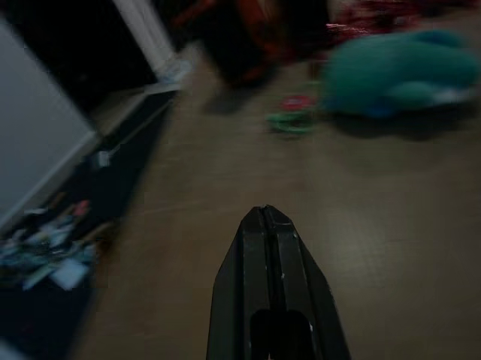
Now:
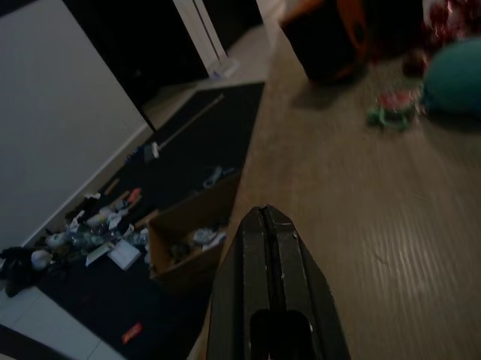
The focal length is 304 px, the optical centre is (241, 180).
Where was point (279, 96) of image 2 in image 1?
[192, 100]
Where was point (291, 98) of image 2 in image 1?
[202, 103]
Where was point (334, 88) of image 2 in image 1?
[245, 91]
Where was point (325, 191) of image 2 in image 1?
[216, 206]
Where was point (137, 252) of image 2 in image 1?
[83, 270]
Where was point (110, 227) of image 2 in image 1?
[52, 245]
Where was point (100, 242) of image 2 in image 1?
[41, 263]
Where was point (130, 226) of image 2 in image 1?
[73, 242]
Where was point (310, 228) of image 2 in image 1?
[195, 250]
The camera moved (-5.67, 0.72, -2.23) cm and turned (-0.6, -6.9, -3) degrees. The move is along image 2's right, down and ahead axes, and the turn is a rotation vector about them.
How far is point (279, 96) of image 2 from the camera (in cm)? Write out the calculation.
In image 1: (192, 100)
Lens distortion: small
With the camera's turn undone = (192, 100) rotated by (0.6, 6.9, 3) degrees = (233, 96)
Shift in x = 233 − 279 = -46 px
Pixels from centre = 233 − 241 = -8 px
Depth = (focal length × move right − pixels from centre × move ahead) ÷ shift = (304 × (-5.67) − (-8) × (-2.23)) ÷ (-46) = (-1723.68 − 17.84) ÷ (-46) = -1741.52 ÷ (-46) = 37.9 cm
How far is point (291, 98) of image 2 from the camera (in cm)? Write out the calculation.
In image 1: (202, 103)
Lens distortion: small
With the camera's turn undone = (202, 103) rotated by (0.6, 6.9, 3) degrees = (243, 99)
Shift in x = 243 − 291 = -48 px
Pixels from centre = 243 − 241 = 2 px
Depth = (focal length × move right − pixels from centre × move ahead) ÷ shift = (304 × (-5.67) − 2 × (-2.23)) ÷ (-48) = (-1723.68 − (-4.46)) ÷ (-48) = -1719.22 ÷ (-48) = 35.8 cm
